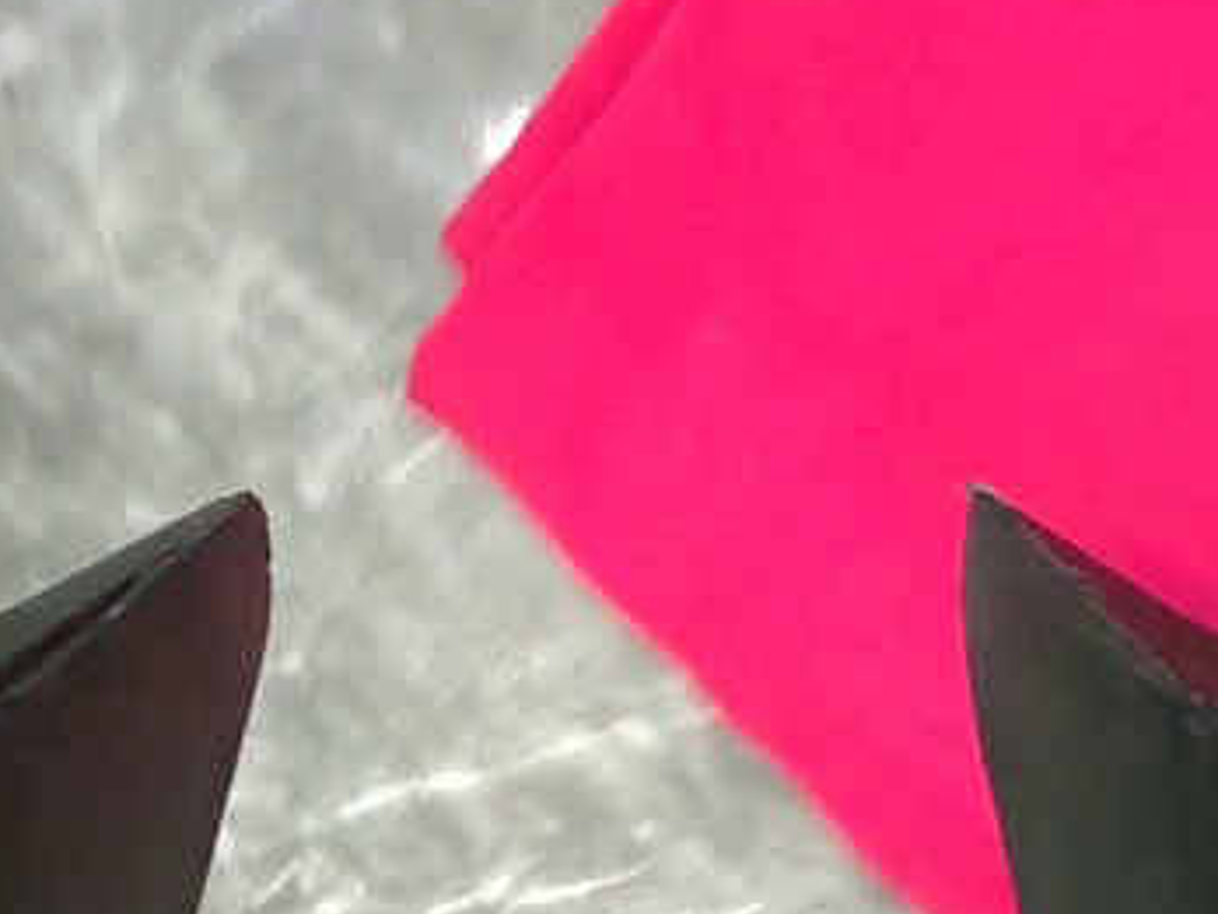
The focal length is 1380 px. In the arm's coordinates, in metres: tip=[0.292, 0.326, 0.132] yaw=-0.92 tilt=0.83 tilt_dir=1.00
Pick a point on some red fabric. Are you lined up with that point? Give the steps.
Red fabric: at (1177, 117)
Going straight down, the gripper lands at: (858, 399)
Error right in the image ≈ 0.055 m
Error up in the image ≈ 0.050 m
Image right, in the arm's axes = (cos(yaw), sin(yaw)) = (cos(-0.92), sin(-0.92)) = (0.606, -0.796)
Image up, in the arm's axes = (-sin(yaw), cos(yaw)) = (0.796, 0.606)
Move = error right × image right + error up × image up = 0.055 × (0.606, -0.796) + 0.050 × (0.796, 0.606) = (0.073, -0.013) m
Goal = tip + move = (0.292, 0.326) + (0.073, -0.013) = (0.365, 0.313) m
Length of the move = √(0.073² + (-0.013)²) = 0.074 m
Lined up (within 0.02 m)? 0.074 ≥ 0.02, so no
